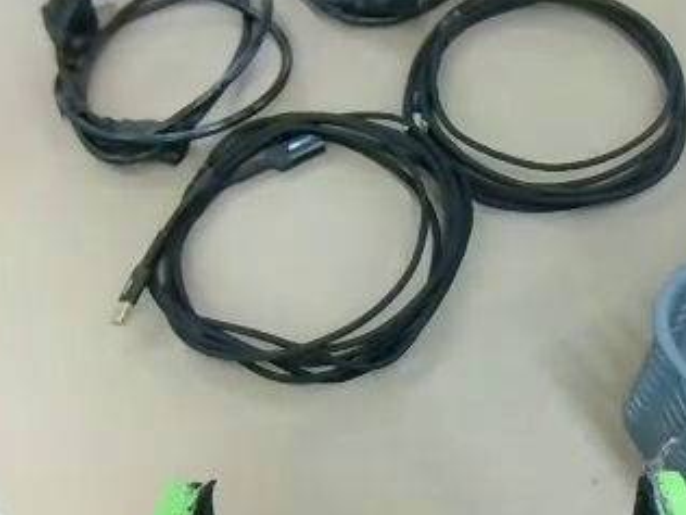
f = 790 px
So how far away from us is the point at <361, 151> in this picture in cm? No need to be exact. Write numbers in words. forty-five centimetres
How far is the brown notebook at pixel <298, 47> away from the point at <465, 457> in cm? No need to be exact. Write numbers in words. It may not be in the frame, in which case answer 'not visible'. not visible
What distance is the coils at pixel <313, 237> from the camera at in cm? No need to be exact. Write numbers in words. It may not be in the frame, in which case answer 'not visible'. forty-four centimetres
